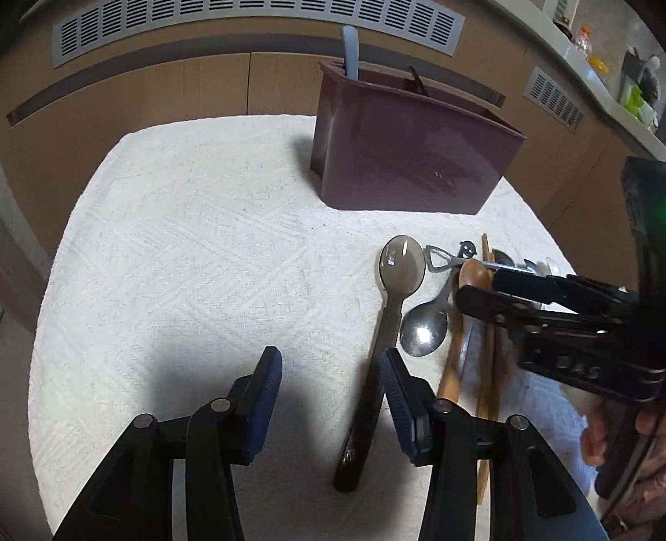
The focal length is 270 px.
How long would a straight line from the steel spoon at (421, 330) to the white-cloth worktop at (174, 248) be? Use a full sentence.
The distance from the steel spoon at (421, 330) to the white-cloth worktop at (174, 248) is 169 mm.
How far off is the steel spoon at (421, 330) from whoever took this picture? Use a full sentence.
The estimated depth of the steel spoon at (421, 330) from the camera is 154 mm.
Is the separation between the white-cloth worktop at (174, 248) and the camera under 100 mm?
no
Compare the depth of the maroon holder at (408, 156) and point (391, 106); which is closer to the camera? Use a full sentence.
In this photo, of the maroon holder at (408, 156) and point (391, 106), the one closer to the camera is point (391, 106).
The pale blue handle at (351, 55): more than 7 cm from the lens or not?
yes
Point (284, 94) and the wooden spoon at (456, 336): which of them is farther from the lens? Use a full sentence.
Of point (284, 94) and the wooden spoon at (456, 336), the one sitting further away is point (284, 94).
